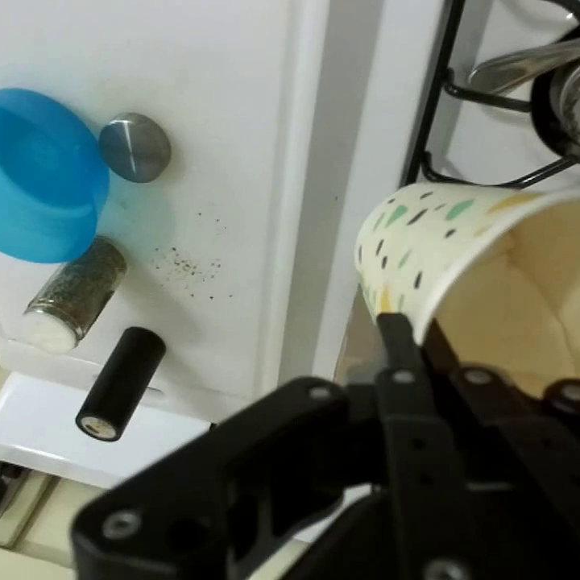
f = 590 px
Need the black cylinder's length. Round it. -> Best guess, 10 centimeters.
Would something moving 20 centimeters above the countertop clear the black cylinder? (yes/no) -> Yes.
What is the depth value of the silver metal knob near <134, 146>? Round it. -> Roughly 38 centimeters from the viewpoint.
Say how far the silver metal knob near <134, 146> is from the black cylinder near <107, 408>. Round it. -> Close to 20 centimeters.
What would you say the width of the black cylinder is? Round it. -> Approximately 4 centimeters.
